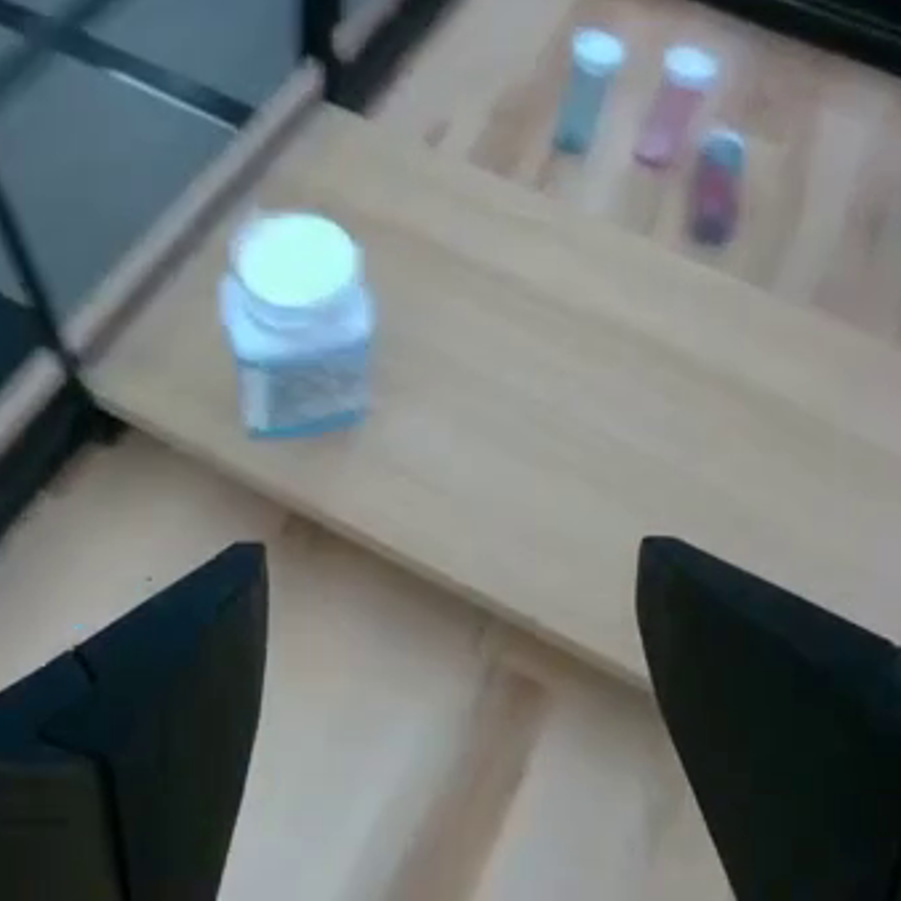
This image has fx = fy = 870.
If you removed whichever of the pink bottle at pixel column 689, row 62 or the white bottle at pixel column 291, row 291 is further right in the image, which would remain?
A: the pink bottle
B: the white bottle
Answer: B
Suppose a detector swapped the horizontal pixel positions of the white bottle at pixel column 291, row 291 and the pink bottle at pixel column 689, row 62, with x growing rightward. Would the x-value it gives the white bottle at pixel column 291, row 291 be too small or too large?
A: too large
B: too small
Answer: A
